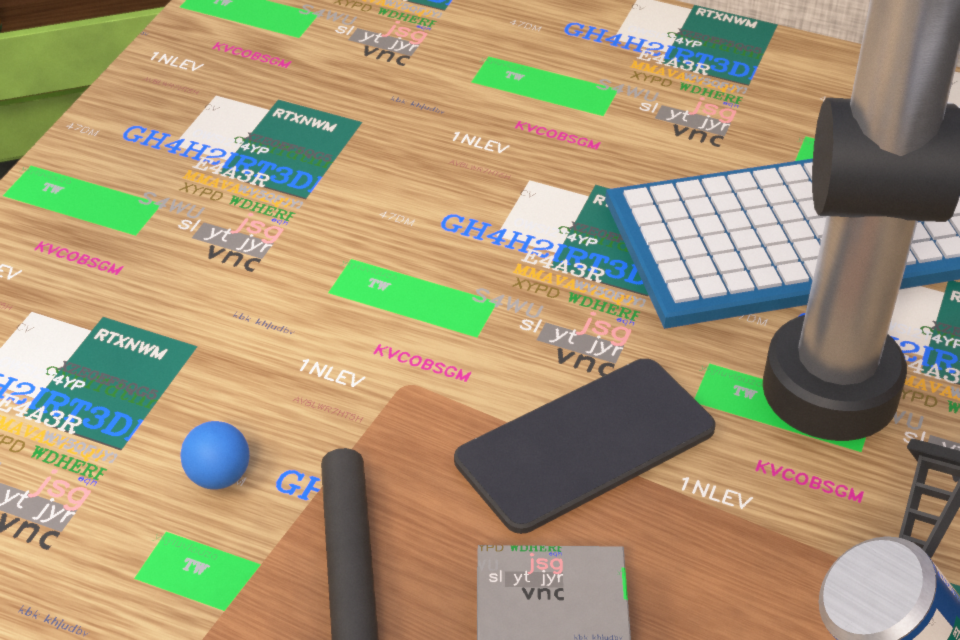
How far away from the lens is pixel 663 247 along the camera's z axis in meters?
1.11

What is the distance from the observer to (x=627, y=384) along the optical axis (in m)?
1.04

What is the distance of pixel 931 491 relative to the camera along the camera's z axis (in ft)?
2.64

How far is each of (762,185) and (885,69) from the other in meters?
0.31

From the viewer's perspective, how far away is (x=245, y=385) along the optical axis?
1.04 meters

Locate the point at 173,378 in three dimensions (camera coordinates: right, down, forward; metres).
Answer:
(-0.191, 0.036, 1.045)

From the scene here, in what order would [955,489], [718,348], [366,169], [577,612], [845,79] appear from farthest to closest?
1. [845,79]
2. [366,169]
3. [718,348]
4. [577,612]
5. [955,489]

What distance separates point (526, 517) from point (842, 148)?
0.27m

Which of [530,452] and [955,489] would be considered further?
[530,452]

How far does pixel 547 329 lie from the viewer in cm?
108.2

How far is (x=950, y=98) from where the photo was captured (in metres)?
1.26

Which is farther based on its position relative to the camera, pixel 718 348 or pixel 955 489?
pixel 718 348

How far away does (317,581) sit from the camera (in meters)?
0.94

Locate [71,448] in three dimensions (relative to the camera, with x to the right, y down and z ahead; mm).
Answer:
(-245, 77, 1003)

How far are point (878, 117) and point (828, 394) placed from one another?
19.5cm

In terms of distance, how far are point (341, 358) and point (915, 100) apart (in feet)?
1.29

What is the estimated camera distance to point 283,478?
0.99m
